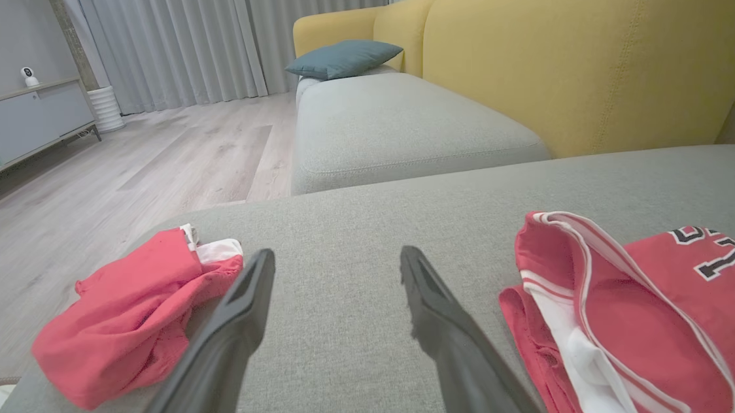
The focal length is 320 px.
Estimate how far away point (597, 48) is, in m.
0.565
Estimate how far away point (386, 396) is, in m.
0.211
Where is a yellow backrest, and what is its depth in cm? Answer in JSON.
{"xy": [607, 59], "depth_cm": 55.4}
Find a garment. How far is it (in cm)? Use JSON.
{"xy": [110, 345], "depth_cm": 20.3}
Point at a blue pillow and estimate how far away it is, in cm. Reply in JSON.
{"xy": [337, 61], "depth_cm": 158.0}
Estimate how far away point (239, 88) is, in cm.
352.7
